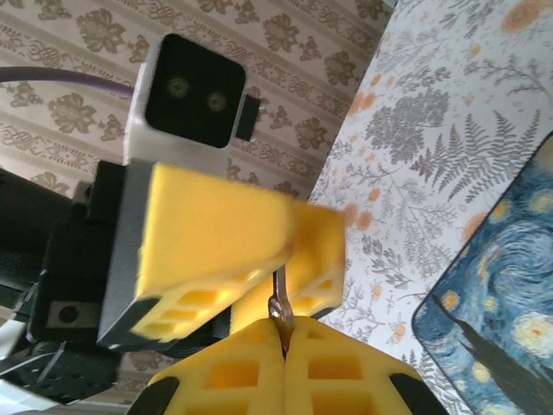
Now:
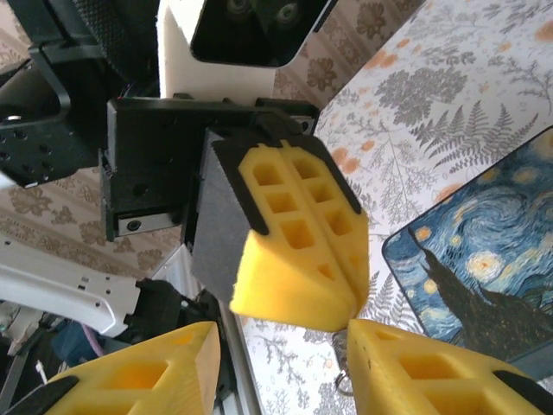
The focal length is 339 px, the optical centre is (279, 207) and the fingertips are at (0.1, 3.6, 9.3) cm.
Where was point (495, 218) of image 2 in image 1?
[527, 265]
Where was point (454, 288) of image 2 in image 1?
[510, 371]
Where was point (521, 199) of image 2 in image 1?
[549, 233]
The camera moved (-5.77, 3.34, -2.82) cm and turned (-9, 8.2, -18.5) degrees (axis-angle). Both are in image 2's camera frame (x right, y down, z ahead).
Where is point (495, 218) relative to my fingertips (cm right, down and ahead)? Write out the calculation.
In image 1: (527, 265)
Lens distortion: small
Without the rotation = (527, 265) rotated by (9, -8.2, 18.5) degrees = (435, 269)
Disparity in x = 435 - 495 = -60 px
Pixels from centre = 435 - 279 = 156 px
Depth = (focal length · move right - pixels from centre · move ahead) / disparity = (339 · (-5.77) - 156 · (-2.82)) / (-60) = (-1956.03 - (-439.92)) / (-60) = -1516.11 / (-60) = 25.3 cm
Right of the camera ≈ 16.4 cm
Down from the camera ≈ 0.8 cm
From the fingertips = (right, down, depth) - fingertips = (16.4, 0.8, 25.3) - (0.1, 3.6, 9.3) = (16.3, -2.8, 16.0) cm
Between the fingers? no
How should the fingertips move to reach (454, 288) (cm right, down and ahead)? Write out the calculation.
In image 1: (510, 371)
Lens distortion: small
Without the rotation = (510, 371) rotated by (9, -8.2, 18.5) degrees = (387, 349)
Disparity in x = 387 - 454 = -67 px
Pixels from centre = 387 - 279 = 108 px
Depth = (focal length · move right - pixels from centre · move ahead) / disparity = (339 · (-5.77) - 108 · (-2.82)) / (-67) = (-1956.03 - (-304.56)) / (-67) = -1651.47 / (-67) = 24.6 cm
Right of the camera ≈ 12.9 cm
Down from the camera ≈ 6.0 cm
From the fingertips = (right, down, depth) - fingertips = (12.9, 6.0, 24.6) - (0.1, 3.6, 9.3) = (12.8, 2.4, 15.3) cm
Between the fingers? no
